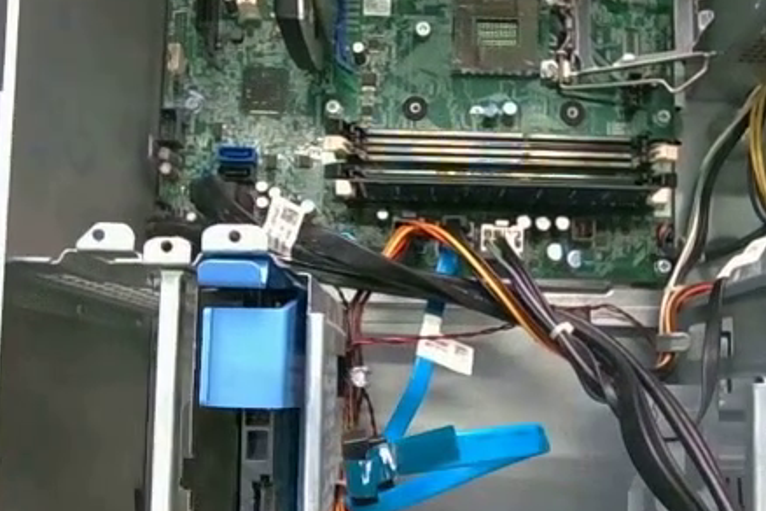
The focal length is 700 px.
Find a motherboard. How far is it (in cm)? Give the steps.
Location: (469, 74)
Edges: (164, 79), (676, 102)
Span in pixels = sqrt((676 - 164)^2 + (102 - 79)^2) = 513 px
True span: about 24.3 cm
Depth = focal length * true span / span in pixels = 700 * 24.3 / 513 = 33.2 cm
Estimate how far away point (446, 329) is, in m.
0.313
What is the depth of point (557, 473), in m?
0.338
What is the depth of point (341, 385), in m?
0.255
